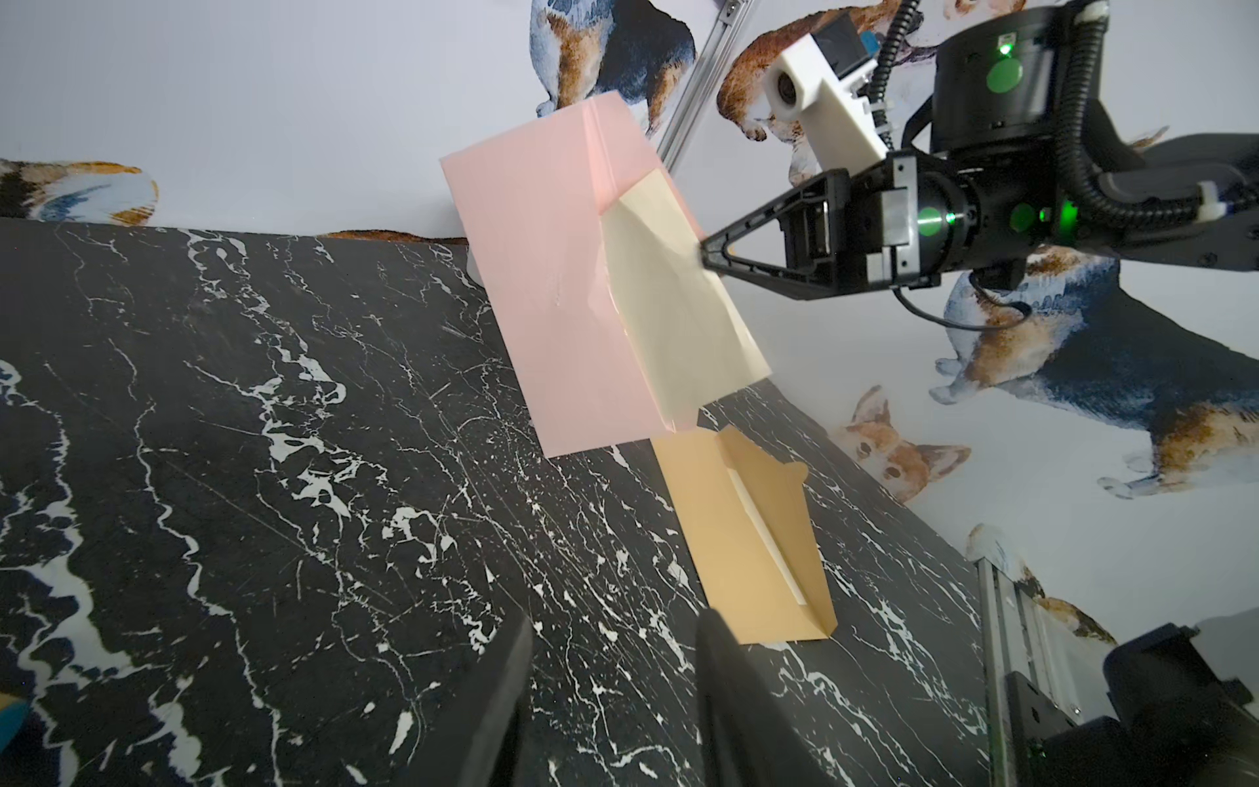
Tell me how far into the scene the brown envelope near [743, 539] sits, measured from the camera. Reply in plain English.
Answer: From the viewpoint of this photo, the brown envelope near [743, 539] is 39.7 cm away.
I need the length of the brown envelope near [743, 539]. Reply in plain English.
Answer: Lengthwise, the brown envelope near [743, 539] comes in at around 20.6 cm.
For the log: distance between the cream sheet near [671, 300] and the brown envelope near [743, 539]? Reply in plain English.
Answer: The cream sheet near [671, 300] and the brown envelope near [743, 539] sit about 24.0 cm from each other.
